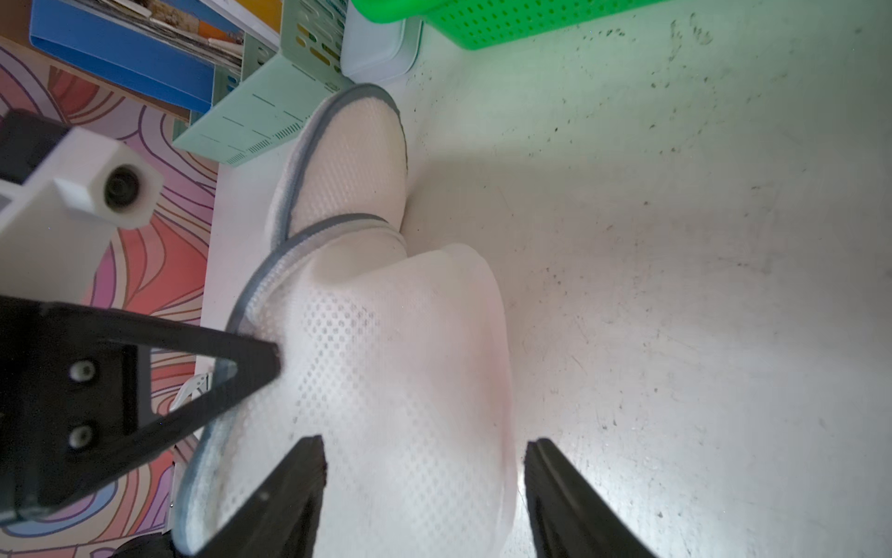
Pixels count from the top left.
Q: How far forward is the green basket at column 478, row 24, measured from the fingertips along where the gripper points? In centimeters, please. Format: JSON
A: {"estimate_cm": 21}
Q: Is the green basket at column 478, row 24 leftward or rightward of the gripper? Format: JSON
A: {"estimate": "right"}
